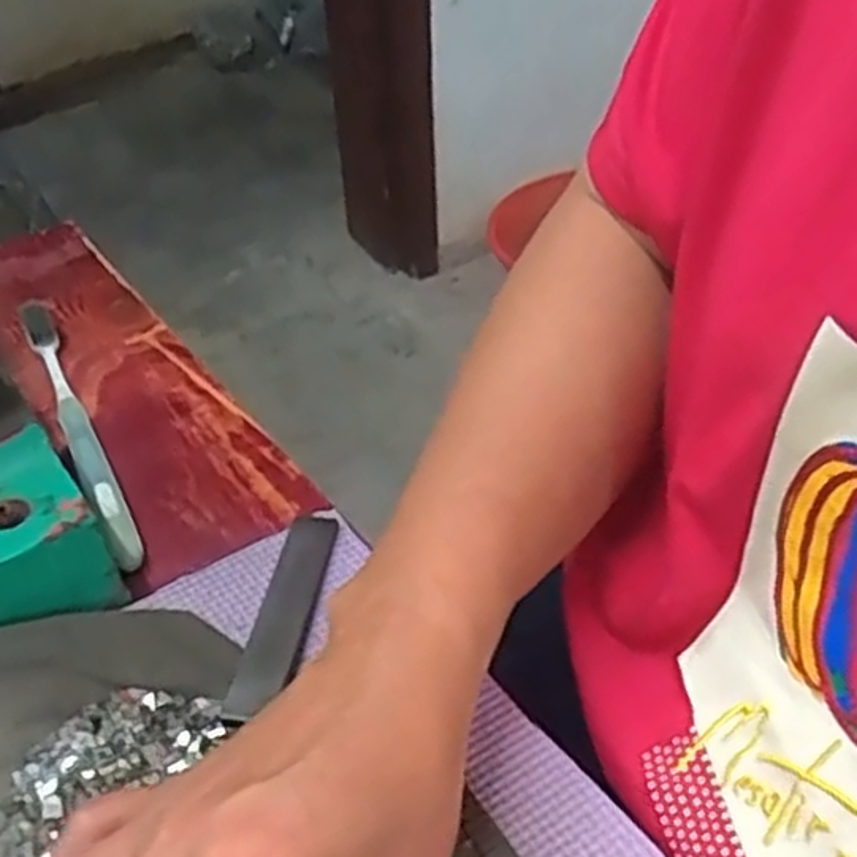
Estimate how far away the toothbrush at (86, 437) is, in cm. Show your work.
Edges: (26, 303), (136, 572)
Actual size across the view ≈ 13.3 cm
Size in pixels = √((136 - 26)² + (572 - 303)²) = 291 px
Focal length ≈ 1020 px
Distance from the camera = focal length × actual size / size in pixels = 1020 × 13.3 / 291 = 46.6 cm
